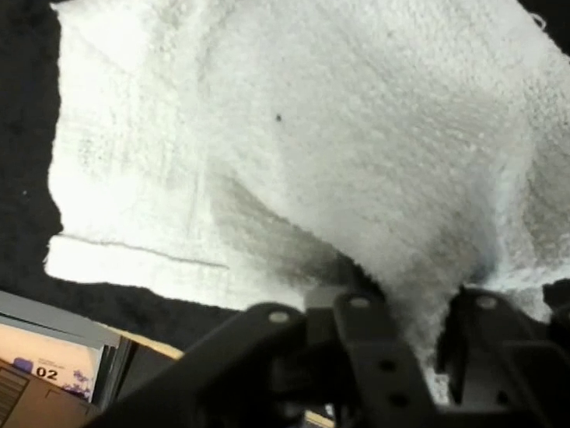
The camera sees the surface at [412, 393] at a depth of 91mm.
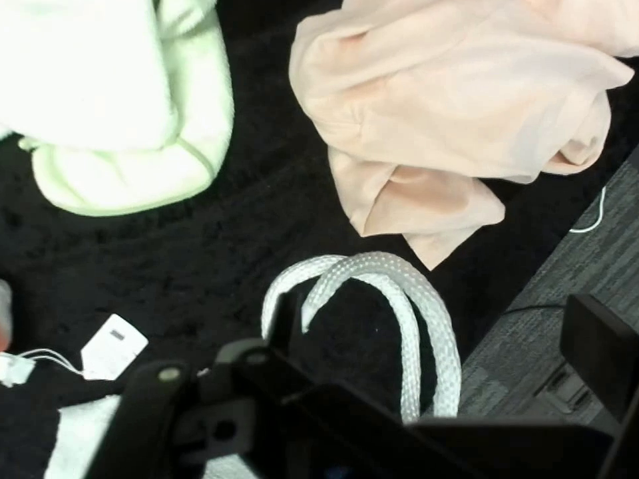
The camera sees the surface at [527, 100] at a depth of 274mm.
